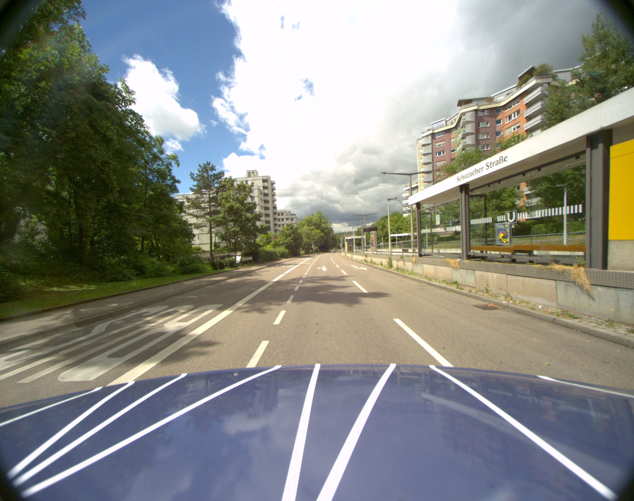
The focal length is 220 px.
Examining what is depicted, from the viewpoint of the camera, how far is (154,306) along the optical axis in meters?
7.36

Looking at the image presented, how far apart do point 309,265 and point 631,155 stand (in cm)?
2195

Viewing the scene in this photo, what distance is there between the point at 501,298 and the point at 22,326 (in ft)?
39.4

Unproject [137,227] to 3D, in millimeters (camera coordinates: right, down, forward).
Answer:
(-13065, -1837, 16047)

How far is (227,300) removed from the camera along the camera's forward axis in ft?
26.3

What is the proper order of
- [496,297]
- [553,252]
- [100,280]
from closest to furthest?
[553,252]
[496,297]
[100,280]

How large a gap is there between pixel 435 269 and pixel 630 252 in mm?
6040

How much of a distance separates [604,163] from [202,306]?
9840 mm

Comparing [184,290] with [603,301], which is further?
[184,290]

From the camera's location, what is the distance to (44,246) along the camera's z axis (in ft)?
43.2

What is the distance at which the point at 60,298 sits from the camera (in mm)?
8185

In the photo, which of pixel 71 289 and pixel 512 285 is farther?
pixel 71 289

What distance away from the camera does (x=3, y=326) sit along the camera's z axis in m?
5.19

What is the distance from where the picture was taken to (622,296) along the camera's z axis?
356cm

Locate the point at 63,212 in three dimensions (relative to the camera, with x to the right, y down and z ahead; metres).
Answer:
(-9.39, -1.49, 8.21)

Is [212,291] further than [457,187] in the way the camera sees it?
Yes

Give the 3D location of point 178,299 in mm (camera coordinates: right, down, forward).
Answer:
(-5340, 1754, 8498)

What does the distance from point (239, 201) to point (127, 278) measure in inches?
487

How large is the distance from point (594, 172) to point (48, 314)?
12.8 metres

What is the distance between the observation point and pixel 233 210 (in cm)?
2349

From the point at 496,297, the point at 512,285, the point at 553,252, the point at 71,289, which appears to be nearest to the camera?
the point at 553,252

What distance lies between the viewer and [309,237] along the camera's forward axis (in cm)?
7174

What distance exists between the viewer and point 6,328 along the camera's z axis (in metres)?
5.13
